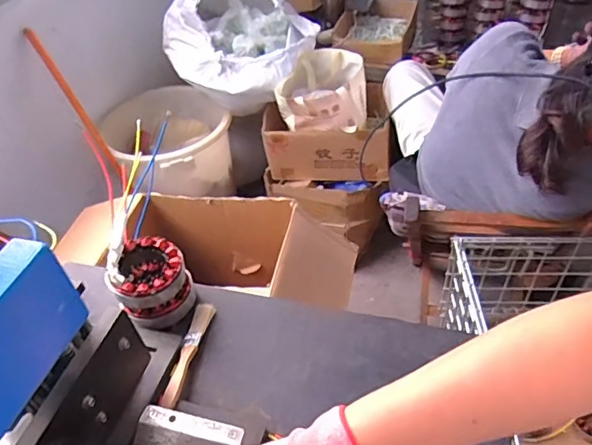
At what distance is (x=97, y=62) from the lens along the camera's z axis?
1.61 m

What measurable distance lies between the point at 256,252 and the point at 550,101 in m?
0.80

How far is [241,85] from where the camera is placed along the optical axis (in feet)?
4.63

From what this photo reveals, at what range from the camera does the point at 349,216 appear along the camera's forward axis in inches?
59.93

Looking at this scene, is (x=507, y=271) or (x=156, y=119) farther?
(x=156, y=119)

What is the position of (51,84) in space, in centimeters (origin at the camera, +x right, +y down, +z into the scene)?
(-67.0, -37.9, 141.2)

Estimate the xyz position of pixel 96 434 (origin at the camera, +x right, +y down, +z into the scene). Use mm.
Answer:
(-180, 191, 466)

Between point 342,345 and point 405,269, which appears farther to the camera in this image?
point 405,269

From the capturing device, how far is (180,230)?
129.6 centimetres

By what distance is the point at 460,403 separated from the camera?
0.31 meters

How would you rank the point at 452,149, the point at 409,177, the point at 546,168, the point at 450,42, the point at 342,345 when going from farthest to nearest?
the point at 450,42 > the point at 409,177 > the point at 452,149 > the point at 546,168 > the point at 342,345

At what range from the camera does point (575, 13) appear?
5.392ft

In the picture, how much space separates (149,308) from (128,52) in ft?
4.33

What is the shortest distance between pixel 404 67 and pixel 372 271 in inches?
24.76

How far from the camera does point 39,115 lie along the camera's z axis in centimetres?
137.0

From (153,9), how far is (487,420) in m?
1.70

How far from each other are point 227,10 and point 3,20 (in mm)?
571

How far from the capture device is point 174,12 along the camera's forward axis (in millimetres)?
1510

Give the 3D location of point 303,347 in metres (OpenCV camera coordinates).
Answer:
(0.009, 0.144, 0.585)

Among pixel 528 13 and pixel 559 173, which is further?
pixel 528 13

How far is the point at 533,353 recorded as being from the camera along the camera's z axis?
0.31 m

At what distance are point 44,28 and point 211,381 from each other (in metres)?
1.25

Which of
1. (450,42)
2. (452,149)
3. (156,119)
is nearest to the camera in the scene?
(452,149)
